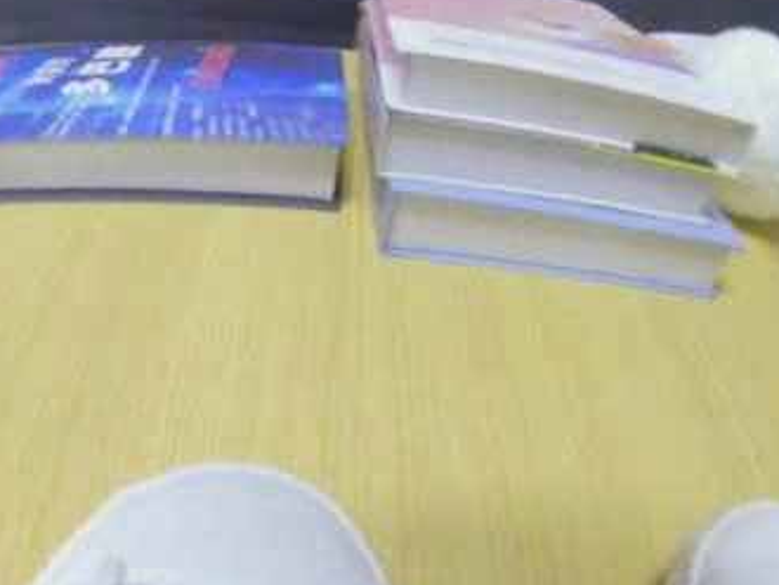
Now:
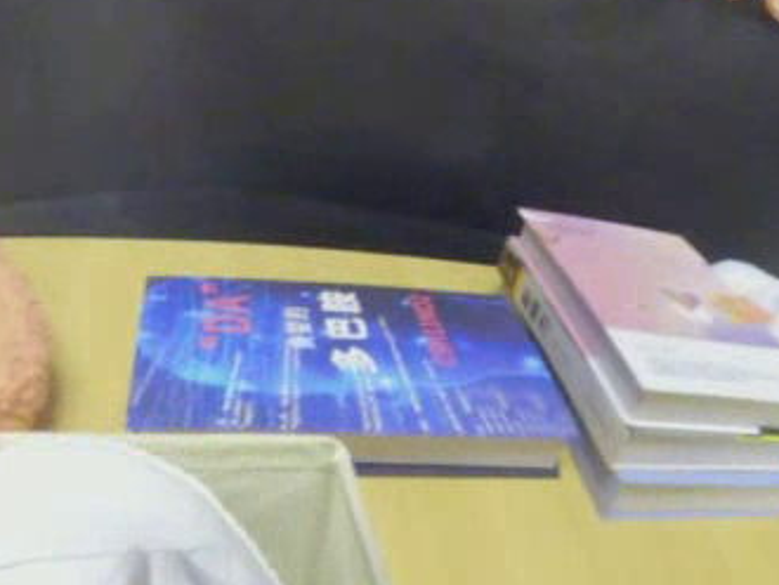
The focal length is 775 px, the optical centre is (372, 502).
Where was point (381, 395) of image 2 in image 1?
[91, 109]
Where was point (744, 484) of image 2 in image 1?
[618, 226]
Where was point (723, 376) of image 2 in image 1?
[561, 64]
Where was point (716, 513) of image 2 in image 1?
[581, 273]
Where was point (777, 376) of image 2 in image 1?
[661, 85]
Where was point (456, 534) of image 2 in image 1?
[132, 257]
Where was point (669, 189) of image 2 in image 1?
out of view
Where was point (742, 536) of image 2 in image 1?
[617, 304]
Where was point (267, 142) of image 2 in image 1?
out of view
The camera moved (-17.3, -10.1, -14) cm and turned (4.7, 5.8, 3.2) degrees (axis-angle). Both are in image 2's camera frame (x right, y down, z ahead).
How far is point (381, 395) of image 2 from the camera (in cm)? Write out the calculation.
Match in image 1: (91, 109)
Lens distortion: too large to triangulate
Estimated depth ~ 43.4 cm
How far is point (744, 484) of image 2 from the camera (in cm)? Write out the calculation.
Match in image 1: (618, 226)
Lens distortion: too large to triangulate
Estimated depth ~ 46.2 cm
